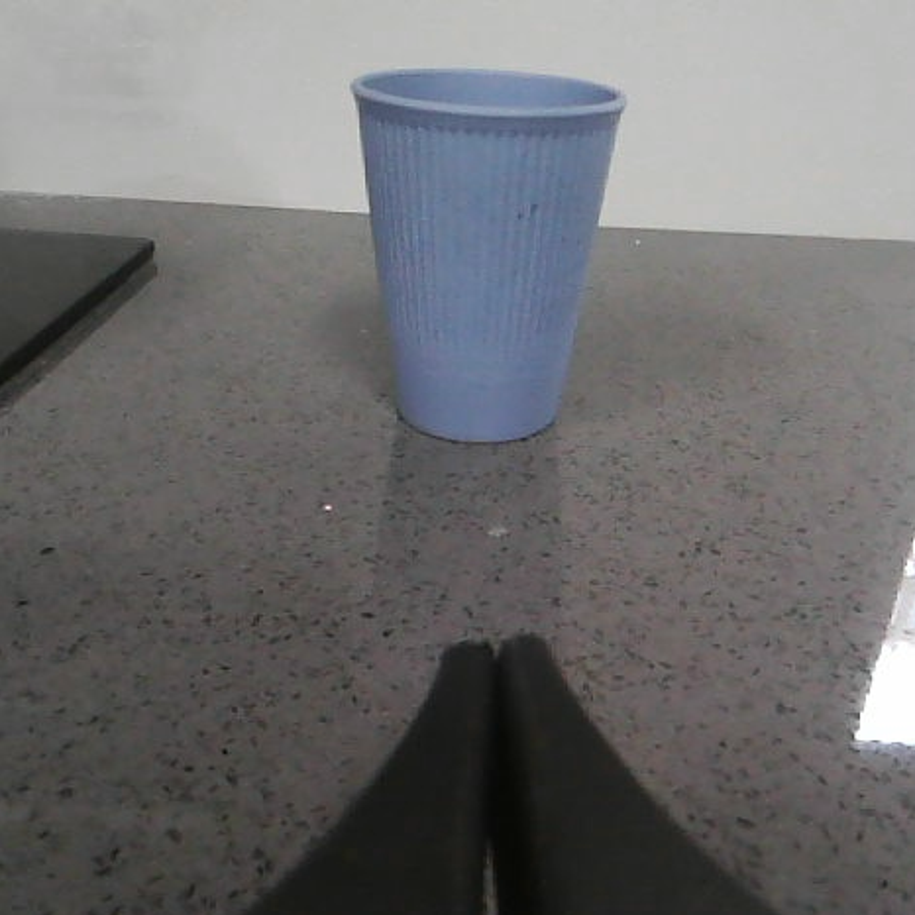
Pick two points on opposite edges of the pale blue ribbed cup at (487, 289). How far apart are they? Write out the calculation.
Physical size ≈ 12.1 cm
Edges: (487, 71), (487, 440)
Size in the image = 440 - 71 = 369 px
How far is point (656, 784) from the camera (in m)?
0.194
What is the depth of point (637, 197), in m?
0.572
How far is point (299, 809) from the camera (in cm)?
18.3
